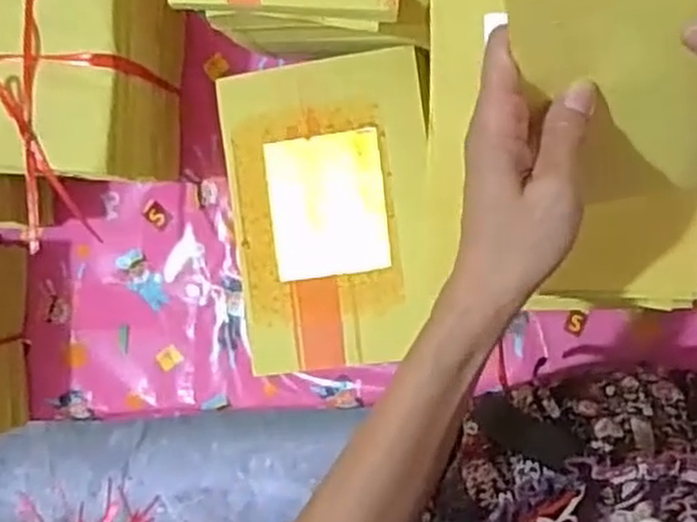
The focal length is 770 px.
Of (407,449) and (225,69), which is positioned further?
(225,69)

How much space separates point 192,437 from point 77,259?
861mm

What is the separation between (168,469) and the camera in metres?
1.55

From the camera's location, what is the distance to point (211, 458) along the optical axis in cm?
150.8

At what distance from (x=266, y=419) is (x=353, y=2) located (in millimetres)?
1084

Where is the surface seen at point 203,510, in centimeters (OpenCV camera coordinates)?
(-26.8, 47.5, 152.5)

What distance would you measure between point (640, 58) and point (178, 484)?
139.9 cm

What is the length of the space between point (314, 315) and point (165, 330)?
0.17 meters

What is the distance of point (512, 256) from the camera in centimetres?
33.1

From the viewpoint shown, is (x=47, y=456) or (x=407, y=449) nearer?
(x=407, y=449)

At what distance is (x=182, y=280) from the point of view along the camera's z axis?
2.298ft

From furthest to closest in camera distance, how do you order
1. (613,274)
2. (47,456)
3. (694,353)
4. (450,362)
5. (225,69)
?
(47,456), (225,69), (694,353), (613,274), (450,362)

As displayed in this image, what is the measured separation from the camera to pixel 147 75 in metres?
0.62

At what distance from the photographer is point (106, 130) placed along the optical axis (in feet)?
1.91

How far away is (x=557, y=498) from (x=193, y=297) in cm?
44.0

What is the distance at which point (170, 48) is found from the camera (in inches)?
26.28

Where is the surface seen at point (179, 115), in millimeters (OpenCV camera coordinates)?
(-141, -126, 689)

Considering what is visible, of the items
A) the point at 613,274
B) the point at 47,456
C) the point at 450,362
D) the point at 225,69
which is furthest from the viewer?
the point at 47,456

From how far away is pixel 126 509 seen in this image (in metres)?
1.57

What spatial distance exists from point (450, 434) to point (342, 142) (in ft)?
0.94

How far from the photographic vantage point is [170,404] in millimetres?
714

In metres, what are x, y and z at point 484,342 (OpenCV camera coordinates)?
(0.063, 0.037, 0.348)

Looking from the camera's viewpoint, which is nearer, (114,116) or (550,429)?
(550,429)
